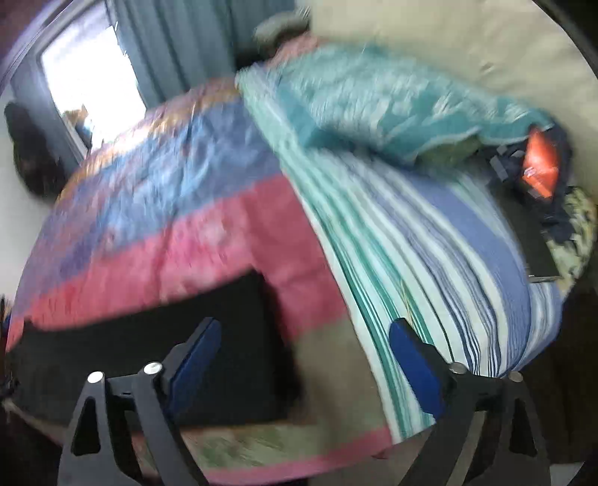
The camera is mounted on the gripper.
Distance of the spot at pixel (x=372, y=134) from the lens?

About 28.3 centimetres.

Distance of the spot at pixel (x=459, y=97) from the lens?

About 23.0 centimetres.

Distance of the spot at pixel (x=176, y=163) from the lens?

About 48.8 centimetres.

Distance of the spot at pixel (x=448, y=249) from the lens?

About 21.1 centimetres.

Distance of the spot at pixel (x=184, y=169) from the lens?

About 45.4 centimetres.

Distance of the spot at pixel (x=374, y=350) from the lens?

About 17.7 centimetres.

